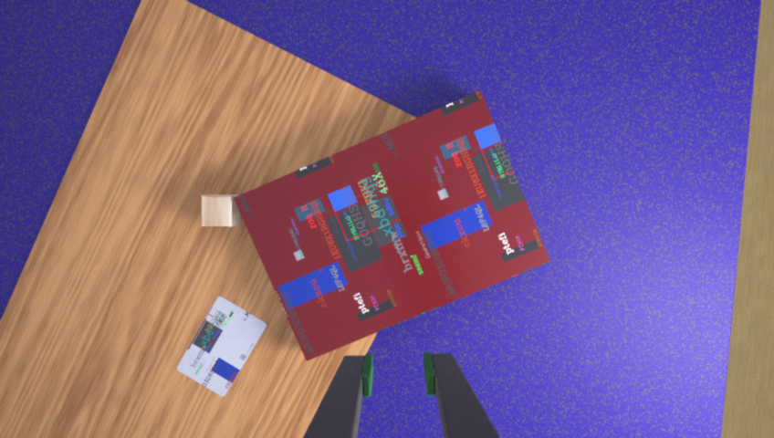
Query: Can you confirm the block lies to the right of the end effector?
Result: nope
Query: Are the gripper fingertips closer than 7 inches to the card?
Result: nope
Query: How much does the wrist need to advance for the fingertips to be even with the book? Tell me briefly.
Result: Roughly 11.7 inches ahead of the tips.
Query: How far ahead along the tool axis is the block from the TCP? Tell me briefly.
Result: Roughly 11.9 inches ahead of the tips.
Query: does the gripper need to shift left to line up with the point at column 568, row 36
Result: nope
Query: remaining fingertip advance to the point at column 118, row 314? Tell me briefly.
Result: 13.0 inches in the pointing direction.
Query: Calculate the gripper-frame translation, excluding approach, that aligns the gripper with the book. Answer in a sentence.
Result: That's 0.1 inches left and 0.3 inches up.
